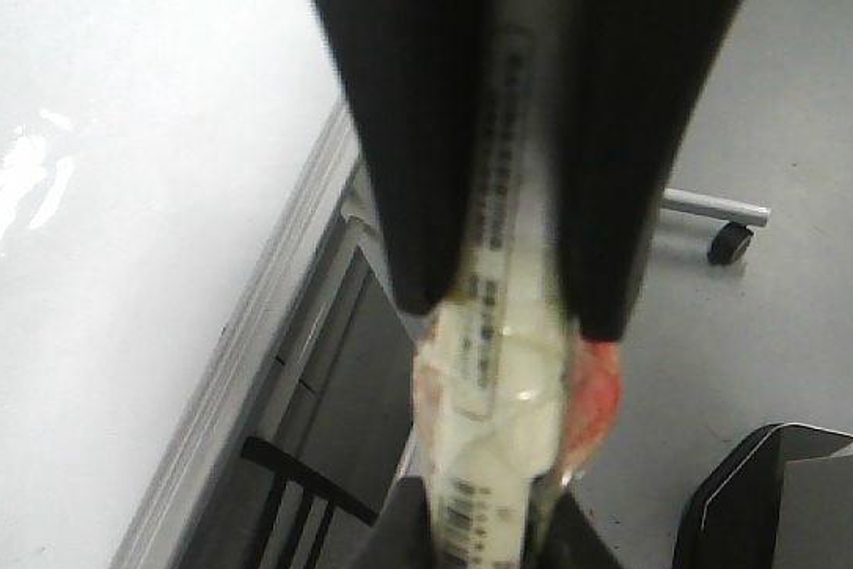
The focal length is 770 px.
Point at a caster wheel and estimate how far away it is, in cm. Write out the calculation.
Position in the image: (731, 241)
Endpoints: (718, 265), (740, 225)
Size in pixels = √((740 - 718)² + (265 - 225)²) = 46 px
Actual size ≈ 6.7 cm
Distance from the camera = focal length · actual size / size in pixels = 770 · 6.7 / 46 = 112.2 cm
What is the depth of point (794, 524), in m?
0.801
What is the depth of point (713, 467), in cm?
106.4
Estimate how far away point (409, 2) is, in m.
0.067
